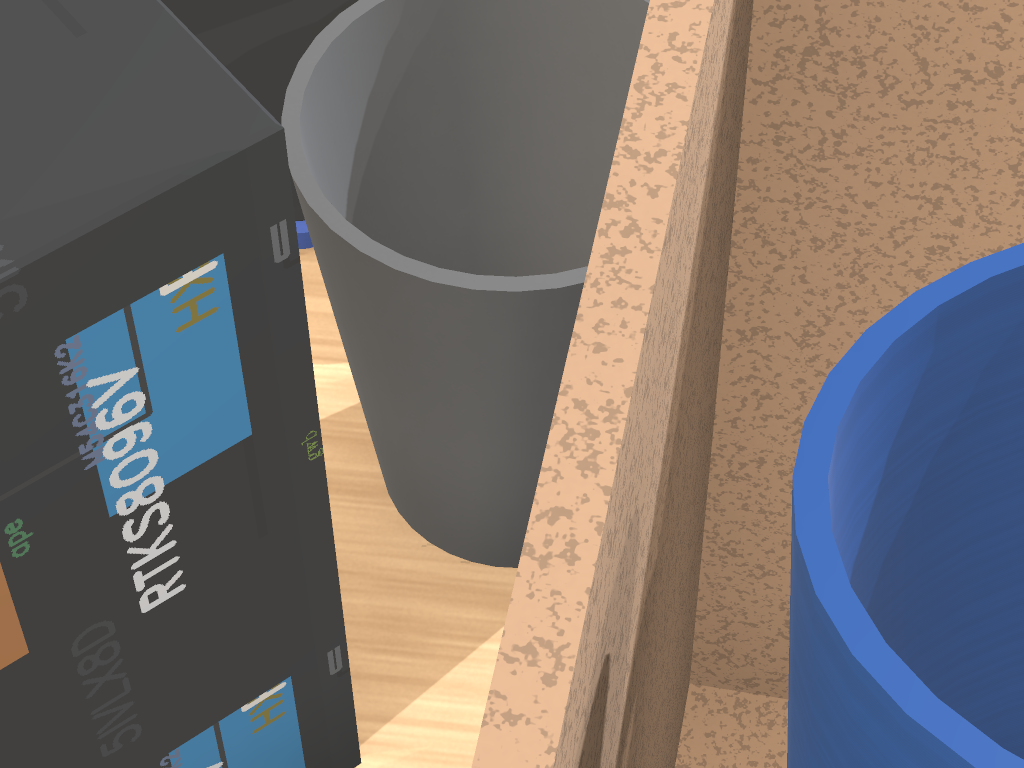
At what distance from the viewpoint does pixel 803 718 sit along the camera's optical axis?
0.21m

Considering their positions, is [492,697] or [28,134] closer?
[492,697]

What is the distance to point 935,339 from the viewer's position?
0.746ft

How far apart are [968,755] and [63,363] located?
15.5cm

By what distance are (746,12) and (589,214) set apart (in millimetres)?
162

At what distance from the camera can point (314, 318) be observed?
0.49 metres

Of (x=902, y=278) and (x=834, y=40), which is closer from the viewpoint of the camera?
(x=834, y=40)

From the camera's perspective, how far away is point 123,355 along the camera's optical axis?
0.31 meters

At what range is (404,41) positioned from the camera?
42.0 cm

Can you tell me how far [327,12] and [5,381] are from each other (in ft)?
0.82

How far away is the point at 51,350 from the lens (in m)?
0.30

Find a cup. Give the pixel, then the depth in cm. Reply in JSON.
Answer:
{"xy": [470, 190], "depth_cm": 45.0}

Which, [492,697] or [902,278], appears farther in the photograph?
[902,278]

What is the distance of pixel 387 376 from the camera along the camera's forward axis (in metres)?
0.41

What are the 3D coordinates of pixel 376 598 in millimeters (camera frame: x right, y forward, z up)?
(-25, 450, -40)

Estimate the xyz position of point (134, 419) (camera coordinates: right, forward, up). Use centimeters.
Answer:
(-5.0, 32.0, -0.5)

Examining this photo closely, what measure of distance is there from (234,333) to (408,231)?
5.13 inches

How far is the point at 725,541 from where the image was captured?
1.304 ft
